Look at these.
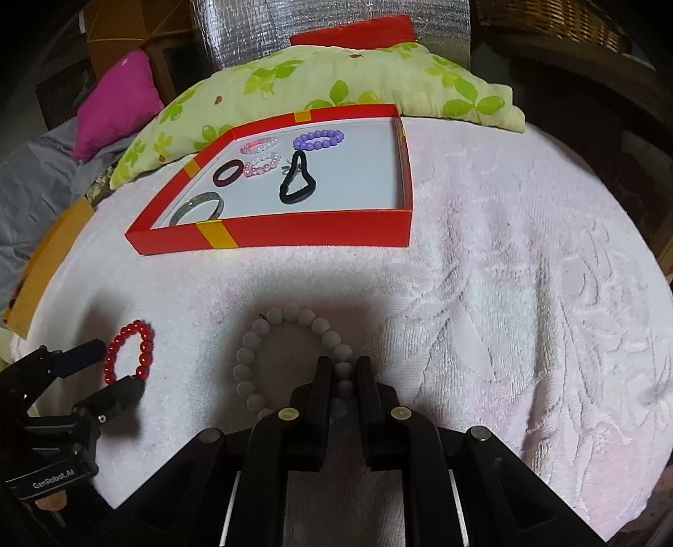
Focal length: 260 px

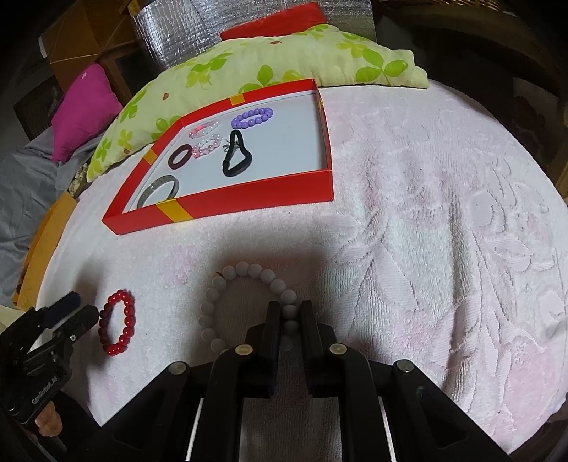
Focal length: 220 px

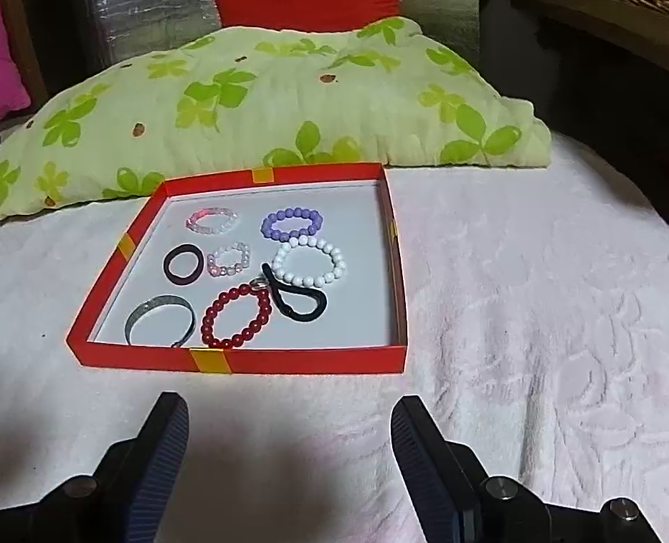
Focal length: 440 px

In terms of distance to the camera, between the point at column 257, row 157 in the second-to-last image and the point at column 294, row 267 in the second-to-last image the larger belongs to the point at column 257, row 157 in the second-to-last image.
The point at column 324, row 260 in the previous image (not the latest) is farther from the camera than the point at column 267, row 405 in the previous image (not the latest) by 0.038 metres.
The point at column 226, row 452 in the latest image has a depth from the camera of 0.265 metres.
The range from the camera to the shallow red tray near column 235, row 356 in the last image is 0.298 metres.
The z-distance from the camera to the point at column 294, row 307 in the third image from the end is 0.147 metres.
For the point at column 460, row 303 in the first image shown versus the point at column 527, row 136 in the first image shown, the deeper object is the point at column 527, row 136 in the first image shown.
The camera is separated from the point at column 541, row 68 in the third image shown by 0.959 metres.
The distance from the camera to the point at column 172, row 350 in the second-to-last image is 0.127 metres.
